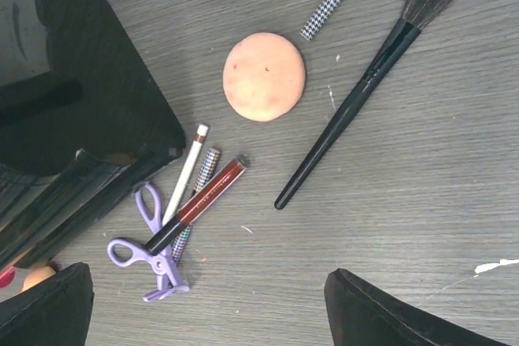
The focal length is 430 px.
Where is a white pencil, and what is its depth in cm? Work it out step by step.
Position in the image: (195, 148)
Opposite edges: (167, 222), (205, 125)
Size in pixels = √((205 - 167)² + (222 - 125)²) = 104 px
Actual size ≈ 8.6 cm
Depth = focal length · actual size / size in pixels = 430 · 8.6 / 104 = 35.6 cm
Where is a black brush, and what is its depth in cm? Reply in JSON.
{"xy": [433, 5], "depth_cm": 24.7}
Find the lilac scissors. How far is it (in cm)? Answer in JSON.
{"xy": [169, 280], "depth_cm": 36.5}
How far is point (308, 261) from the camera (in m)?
0.320
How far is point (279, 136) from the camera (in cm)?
31.0
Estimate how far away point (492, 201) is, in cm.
25.9
